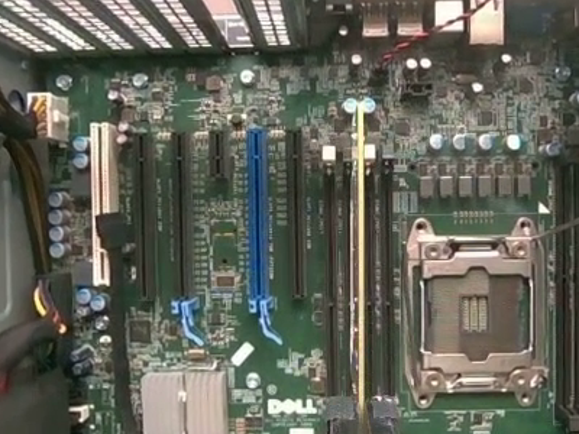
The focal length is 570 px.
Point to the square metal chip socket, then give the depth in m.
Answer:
(472, 311), 0.299 m

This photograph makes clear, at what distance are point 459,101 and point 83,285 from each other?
0.742ft

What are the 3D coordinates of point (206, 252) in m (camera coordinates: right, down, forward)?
(-0.045, 0.019, 0.313)

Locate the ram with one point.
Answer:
[361, 246]

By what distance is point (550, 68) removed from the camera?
299mm

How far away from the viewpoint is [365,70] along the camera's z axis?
305mm

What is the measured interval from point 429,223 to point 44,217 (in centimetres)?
20.6

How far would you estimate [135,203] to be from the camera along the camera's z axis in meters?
0.31

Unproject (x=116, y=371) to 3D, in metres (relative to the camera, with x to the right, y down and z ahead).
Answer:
(-0.093, 0.083, 0.311)

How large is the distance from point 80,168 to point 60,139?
0.059 feet

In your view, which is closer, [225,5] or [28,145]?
[225,5]

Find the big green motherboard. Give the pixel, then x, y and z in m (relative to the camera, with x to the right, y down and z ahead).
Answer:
(219,253), at (-0.038, 0.020, 0.313)

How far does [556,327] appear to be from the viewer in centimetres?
29.7

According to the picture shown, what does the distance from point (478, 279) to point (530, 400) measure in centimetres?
7.2

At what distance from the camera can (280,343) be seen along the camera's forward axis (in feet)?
0.99

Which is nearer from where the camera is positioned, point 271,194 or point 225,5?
point 225,5

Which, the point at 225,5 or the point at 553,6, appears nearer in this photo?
the point at 225,5

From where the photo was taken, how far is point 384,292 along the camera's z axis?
303 millimetres

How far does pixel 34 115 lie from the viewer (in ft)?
0.92

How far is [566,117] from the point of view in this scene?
0.30 m
